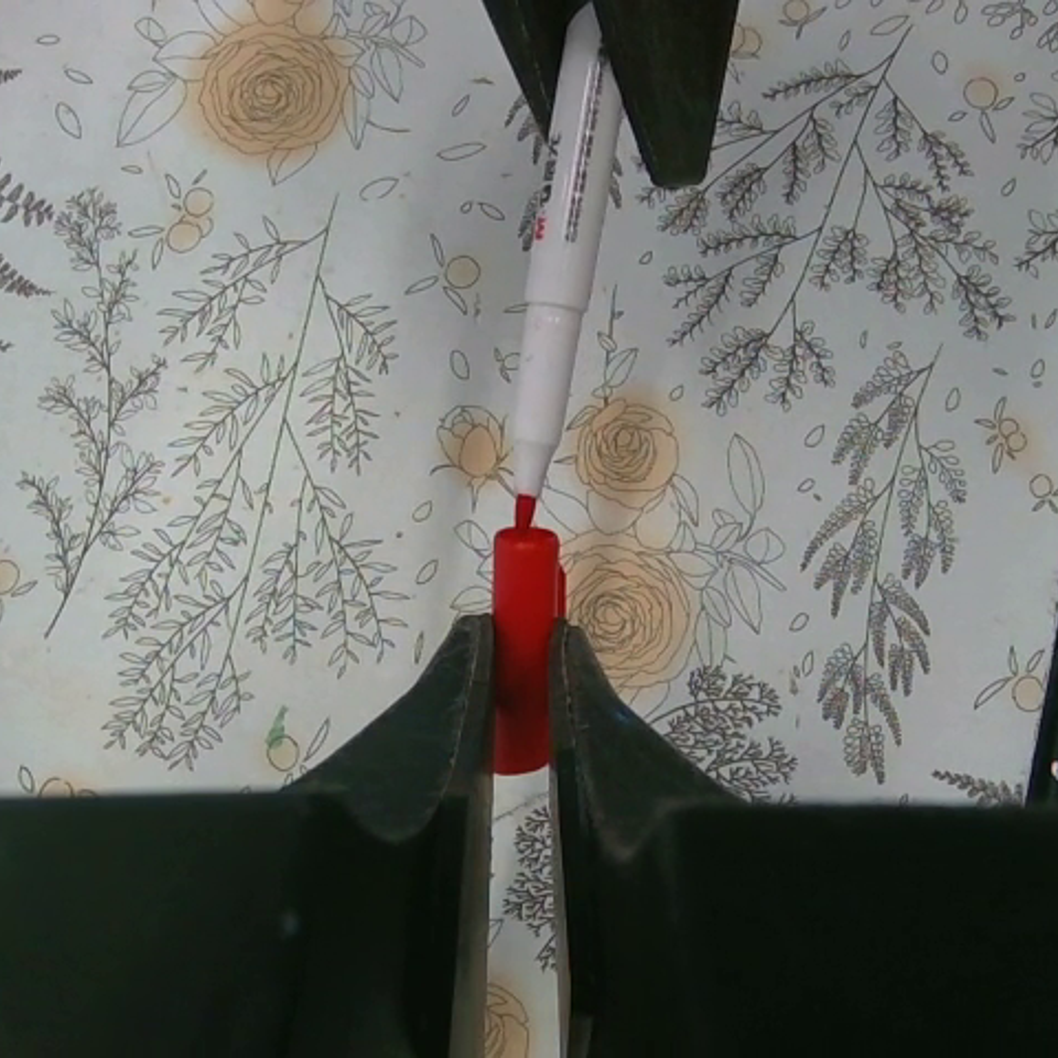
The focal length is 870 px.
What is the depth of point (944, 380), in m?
0.22
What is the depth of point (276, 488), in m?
0.22
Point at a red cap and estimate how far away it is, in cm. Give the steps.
Location: (527, 596)
Edges: (527, 527), (527, 770)
Span in pixels = 770 - 527 = 243 px
Actual span ~ 4.2 cm
Depth = focal length * actual span / span in pixels = 870 * 4.2 / 243 = 15.0 cm
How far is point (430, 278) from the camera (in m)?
0.23
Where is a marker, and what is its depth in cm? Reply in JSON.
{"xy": [585, 122], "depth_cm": 12.4}
